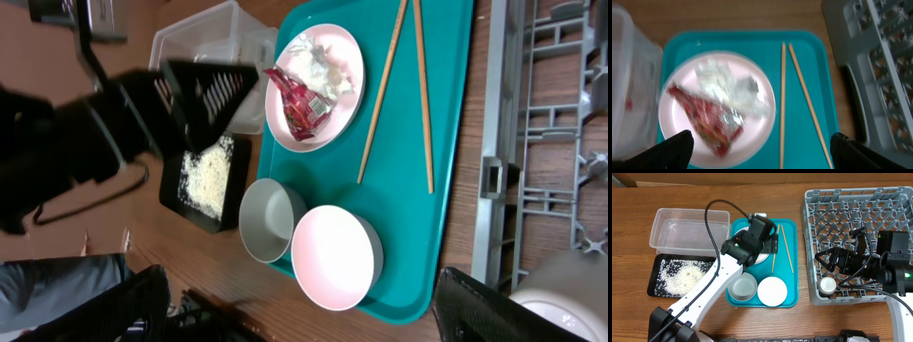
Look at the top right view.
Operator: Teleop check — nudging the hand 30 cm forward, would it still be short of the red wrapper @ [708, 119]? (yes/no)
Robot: no
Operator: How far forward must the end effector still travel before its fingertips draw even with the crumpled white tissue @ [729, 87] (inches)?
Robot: 6.9
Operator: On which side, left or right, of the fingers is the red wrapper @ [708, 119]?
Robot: left
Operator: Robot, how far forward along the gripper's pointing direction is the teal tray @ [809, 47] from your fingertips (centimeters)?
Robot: 24.8
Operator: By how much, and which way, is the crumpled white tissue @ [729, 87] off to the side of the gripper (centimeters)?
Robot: 6.0 to the left
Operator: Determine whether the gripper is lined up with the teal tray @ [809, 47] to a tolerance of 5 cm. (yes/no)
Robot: no
